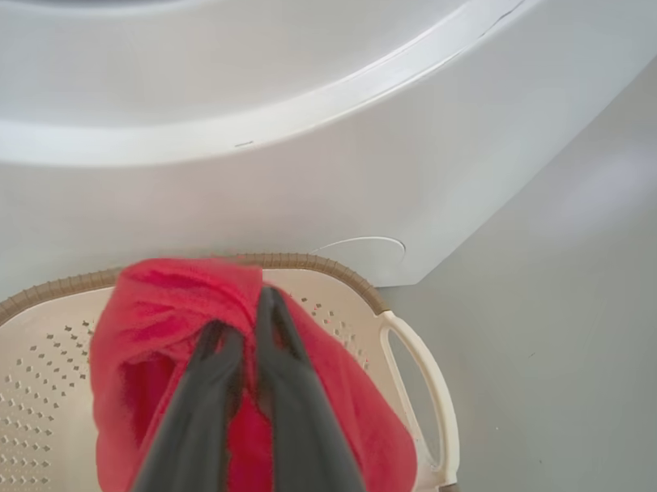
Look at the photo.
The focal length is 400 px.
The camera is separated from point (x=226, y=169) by 0.210 m.
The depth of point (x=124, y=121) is 0.178 m.
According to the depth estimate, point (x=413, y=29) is 0.179 m from the camera.
